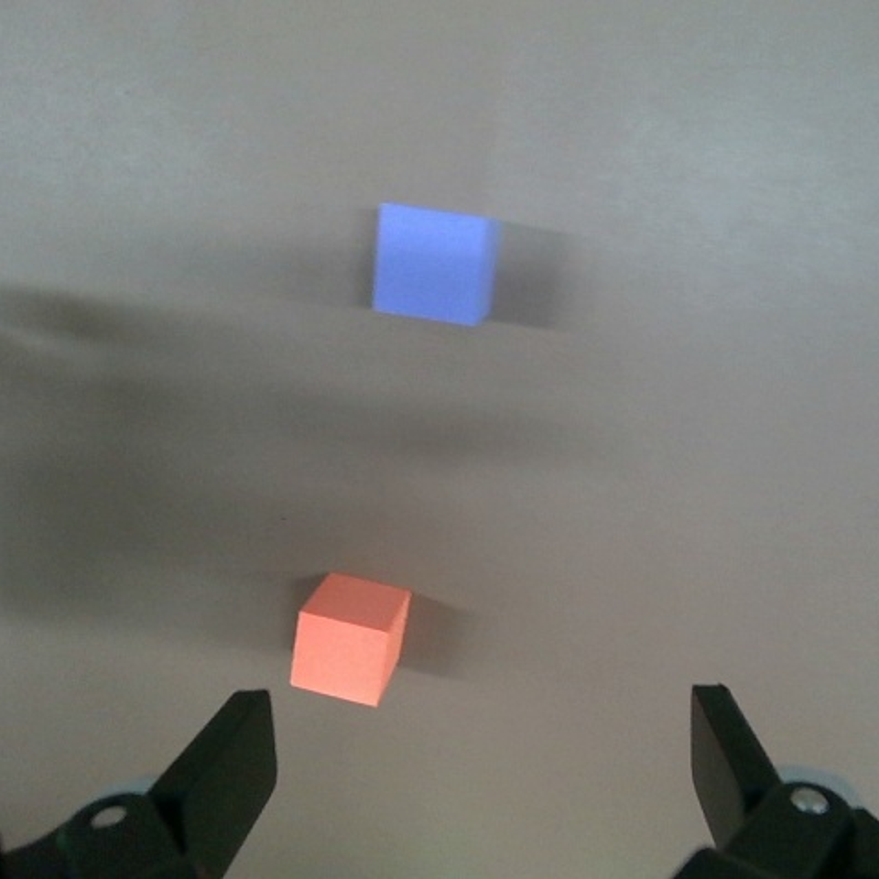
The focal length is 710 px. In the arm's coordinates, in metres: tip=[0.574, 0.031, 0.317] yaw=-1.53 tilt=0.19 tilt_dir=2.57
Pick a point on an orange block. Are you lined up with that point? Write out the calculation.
Orange block: at (348, 636)
Going straight down, the gripper lands at: (562, 400)
Error right in the image: about -0.139 m
Error up in the image: about -0.150 m
Image right, in the arm's axes = (cos(yaw), sin(yaw)) = (cos(-1.53), sin(-1.53)) = (0.041, -0.999)
Image up, in the arm's axes = (-sin(yaw), cos(yaw)) = (0.999, 0.041)
Move = error right * image right + error up * image up = -0.139 * (0.041, -0.999) + (-0.150) * (0.999, 0.041) = (-0.156, 0.133) m
Goal = tip + move = (0.574, 0.031) + (-0.156, 0.133) = (0.418, 0.164) m
Length of the move = sqrt((-0.156)^2 + 0.133^2) = 0.205 m
Lined up (within 0.02 m)? 0.205 >= 0.02, so no
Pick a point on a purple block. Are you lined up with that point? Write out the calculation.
Purple block: at (434, 260)
Going straight down, the gripper lands at: (562, 400)
Error right in the image: about -0.067 m
Error up in the image: about 0.092 m
Image right, in the arm's axes = (cos(yaw), sin(yaw)) = (cos(-1.53), sin(-1.53)) = (0.041, -0.999)
Image up, in the arm's axes = (-sin(yaw), cos(yaw)) = (0.999, 0.041)
Move = error right * image right + error up * image up = -0.067 * (0.041, -0.999) + 0.092 * (0.999, 0.041) = (0.089, 0.071) m
Goal = tip + move = (0.574, 0.031) + (0.089, 0.071) = (0.663, 0.102) m
Length of the move = sqrt(0.089^2 + 0.071^2) = 0.114 m
Lined up (within 0.02 m)? 0.114 >= 0.02, so no
